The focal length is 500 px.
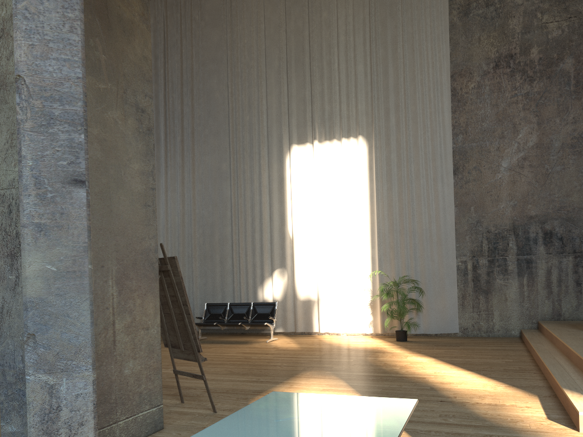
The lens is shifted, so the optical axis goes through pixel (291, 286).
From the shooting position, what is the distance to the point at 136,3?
166 inches

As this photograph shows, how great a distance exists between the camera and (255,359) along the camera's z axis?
8281 mm

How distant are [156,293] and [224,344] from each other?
6.18 m

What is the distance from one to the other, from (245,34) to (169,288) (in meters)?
9.38

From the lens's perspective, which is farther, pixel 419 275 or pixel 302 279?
pixel 302 279

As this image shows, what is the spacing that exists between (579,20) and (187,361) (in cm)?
976

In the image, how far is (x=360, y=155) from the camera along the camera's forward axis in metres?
11.0

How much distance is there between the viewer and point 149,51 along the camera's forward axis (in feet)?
14.3

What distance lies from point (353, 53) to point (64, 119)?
9.90 meters

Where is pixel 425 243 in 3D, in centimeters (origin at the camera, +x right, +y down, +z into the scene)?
(283, -89, 1057)

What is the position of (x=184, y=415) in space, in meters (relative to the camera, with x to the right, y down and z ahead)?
(-1.04, 1.26, 4.87)

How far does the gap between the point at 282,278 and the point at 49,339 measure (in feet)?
30.6

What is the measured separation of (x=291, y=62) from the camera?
37.9 ft

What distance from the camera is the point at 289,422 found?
8.38 ft

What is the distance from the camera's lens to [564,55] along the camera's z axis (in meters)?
9.74

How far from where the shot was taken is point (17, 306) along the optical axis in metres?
3.54

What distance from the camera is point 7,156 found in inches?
139

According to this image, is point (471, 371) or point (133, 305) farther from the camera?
point (471, 371)

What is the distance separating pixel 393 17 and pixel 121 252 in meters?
9.42

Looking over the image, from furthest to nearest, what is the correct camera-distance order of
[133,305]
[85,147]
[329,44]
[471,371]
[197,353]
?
[329,44] > [471,371] > [197,353] > [133,305] > [85,147]

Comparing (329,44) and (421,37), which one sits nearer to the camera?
(421,37)

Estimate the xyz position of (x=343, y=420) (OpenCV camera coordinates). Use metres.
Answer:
(0.26, 0.69, 2.56)

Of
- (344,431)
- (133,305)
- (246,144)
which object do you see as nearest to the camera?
(344,431)
